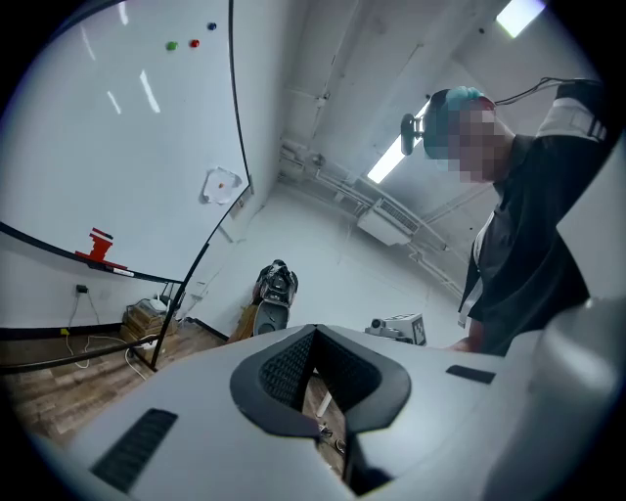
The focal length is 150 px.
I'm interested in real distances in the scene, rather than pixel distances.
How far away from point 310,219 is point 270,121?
1803 millimetres

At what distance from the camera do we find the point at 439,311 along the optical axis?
3.055 meters

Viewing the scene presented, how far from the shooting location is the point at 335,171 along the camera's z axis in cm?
232.8

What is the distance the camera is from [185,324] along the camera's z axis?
1628mm

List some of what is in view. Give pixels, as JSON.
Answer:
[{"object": "board", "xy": [118, 148]}]

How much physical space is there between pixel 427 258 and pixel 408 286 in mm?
770

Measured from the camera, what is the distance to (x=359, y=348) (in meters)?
0.072

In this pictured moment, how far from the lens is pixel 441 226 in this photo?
2304 millimetres

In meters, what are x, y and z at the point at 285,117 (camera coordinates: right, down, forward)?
(-0.398, -1.921, 1.677)

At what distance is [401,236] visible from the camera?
8.450 ft

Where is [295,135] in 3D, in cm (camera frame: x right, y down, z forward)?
(-25.9, -177.4, 191.3)

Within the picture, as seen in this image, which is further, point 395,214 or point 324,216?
point 324,216

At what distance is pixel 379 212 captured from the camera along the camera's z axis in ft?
8.073

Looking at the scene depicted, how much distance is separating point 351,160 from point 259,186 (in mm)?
1538

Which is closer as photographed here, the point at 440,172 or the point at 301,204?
the point at 440,172

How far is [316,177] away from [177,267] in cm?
248.5

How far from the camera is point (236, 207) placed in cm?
193.9

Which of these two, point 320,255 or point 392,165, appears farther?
point 320,255
